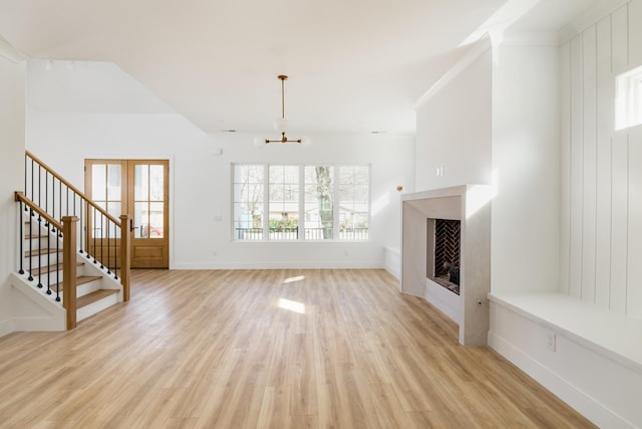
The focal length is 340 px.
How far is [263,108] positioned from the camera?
552cm

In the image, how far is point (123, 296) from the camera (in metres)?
4.75

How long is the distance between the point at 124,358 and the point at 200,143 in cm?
534

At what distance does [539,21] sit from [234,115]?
4.56 m

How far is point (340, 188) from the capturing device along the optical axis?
7.59m

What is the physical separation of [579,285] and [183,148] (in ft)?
23.4

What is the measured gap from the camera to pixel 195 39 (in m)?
3.27

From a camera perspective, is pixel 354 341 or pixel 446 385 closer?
pixel 446 385

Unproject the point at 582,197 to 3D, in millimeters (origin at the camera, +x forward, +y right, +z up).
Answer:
(2947, 2265, 148)

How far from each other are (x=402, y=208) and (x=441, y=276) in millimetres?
1139

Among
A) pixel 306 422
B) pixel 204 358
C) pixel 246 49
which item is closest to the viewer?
pixel 306 422

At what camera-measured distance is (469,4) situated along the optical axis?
8.84 feet

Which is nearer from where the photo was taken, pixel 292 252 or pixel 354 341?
pixel 354 341

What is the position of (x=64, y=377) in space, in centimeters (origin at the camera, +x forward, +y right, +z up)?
(258, -194, -123)

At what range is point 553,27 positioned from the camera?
304 cm

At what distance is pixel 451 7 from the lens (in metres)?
2.74

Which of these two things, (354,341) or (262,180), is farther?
(262,180)

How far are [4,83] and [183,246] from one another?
4.35 meters

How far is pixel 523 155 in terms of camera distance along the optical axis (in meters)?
3.18

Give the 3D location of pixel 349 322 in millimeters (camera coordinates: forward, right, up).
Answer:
(3875, 326, -1223)

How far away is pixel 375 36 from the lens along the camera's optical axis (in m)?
3.21

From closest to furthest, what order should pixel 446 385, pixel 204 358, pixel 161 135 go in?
pixel 446 385 → pixel 204 358 → pixel 161 135

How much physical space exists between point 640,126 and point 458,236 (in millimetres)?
2167
